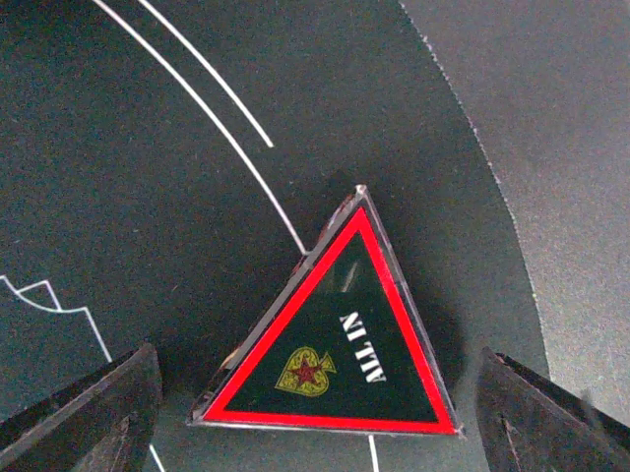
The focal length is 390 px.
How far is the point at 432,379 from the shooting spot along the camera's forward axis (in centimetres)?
9.3

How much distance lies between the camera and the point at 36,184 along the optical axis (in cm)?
8.9

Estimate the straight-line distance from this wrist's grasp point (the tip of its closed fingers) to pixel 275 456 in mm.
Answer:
28

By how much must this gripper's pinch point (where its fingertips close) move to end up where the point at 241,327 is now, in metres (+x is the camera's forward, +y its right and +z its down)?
(0.002, -0.019, -0.011)

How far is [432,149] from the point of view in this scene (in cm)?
9.7

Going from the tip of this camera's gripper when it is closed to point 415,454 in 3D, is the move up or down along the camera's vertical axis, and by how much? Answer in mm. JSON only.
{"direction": "down", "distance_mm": 27}

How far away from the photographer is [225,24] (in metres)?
0.09

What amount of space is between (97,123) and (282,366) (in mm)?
71

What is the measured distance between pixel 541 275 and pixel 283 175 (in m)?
0.07

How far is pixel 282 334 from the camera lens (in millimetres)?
88

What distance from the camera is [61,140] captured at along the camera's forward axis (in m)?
0.09

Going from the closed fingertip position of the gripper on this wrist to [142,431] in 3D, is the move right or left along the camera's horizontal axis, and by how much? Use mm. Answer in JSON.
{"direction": "left", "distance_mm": 39}

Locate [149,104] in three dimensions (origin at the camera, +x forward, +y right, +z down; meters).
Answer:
(0.090, -0.039, -0.031)

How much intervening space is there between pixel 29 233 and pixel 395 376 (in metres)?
0.09

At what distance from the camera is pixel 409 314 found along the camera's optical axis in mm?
91

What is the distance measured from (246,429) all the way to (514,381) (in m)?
0.07

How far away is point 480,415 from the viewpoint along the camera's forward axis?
0.09 metres

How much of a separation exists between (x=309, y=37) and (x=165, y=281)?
0.07 m

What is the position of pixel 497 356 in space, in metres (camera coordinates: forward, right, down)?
(0.090, 0.042, 0.028)

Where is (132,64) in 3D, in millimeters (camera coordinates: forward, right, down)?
(89, -43, -40)

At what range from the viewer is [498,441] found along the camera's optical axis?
83 mm
